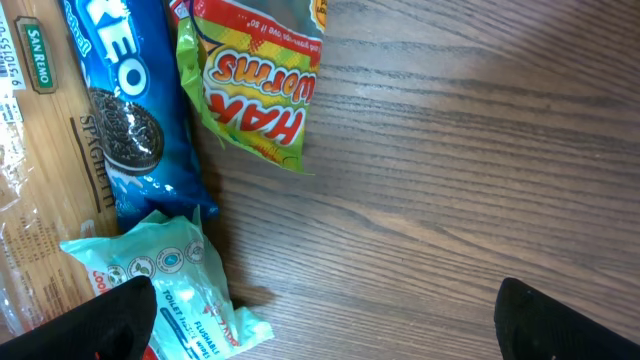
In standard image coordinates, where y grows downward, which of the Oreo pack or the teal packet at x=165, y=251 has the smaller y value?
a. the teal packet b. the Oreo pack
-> b. the Oreo pack
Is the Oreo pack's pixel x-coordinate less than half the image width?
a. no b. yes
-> b. yes
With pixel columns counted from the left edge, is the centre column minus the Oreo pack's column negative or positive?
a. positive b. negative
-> a. positive
